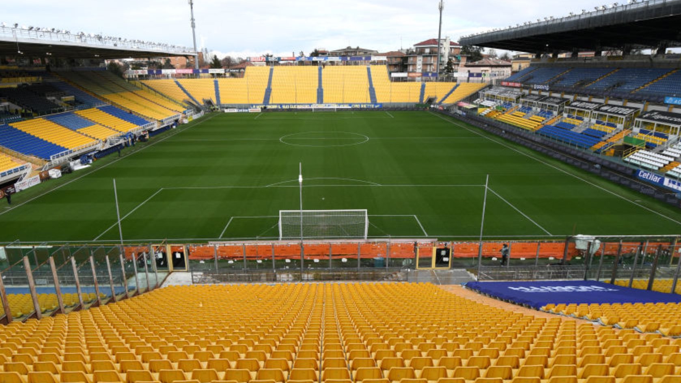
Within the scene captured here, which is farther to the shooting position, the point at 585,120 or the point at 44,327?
the point at 585,120

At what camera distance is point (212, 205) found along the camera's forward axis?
26036mm

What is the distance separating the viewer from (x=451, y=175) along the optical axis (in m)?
32.9

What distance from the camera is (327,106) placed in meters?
75.2

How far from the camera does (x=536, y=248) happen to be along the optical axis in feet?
63.5

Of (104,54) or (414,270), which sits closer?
(414,270)

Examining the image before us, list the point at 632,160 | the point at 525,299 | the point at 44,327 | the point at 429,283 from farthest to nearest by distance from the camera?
1. the point at 632,160
2. the point at 429,283
3. the point at 525,299
4. the point at 44,327

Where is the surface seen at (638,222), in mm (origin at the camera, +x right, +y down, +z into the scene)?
(17028, 1728, 23635)

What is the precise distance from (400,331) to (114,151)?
140 ft

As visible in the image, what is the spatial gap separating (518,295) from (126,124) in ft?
164

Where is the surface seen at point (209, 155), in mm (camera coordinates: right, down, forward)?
(-13570, -3767, 39818)

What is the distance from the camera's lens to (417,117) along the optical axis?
64872 millimetres

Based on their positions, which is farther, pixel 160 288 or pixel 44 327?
pixel 160 288

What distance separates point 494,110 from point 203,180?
47.5 meters

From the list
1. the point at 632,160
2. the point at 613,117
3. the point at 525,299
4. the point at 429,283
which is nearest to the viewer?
the point at 525,299

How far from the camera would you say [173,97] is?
230 feet

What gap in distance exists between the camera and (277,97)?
77.8 m

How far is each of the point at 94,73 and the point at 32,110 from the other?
76.7ft

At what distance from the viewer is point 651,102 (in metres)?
38.7

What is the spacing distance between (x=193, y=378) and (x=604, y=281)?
17.8 m

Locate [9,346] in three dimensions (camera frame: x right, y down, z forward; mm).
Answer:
(-5720, 2679, 6536)

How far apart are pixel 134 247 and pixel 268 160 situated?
20.9 meters

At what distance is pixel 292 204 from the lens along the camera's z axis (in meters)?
25.8
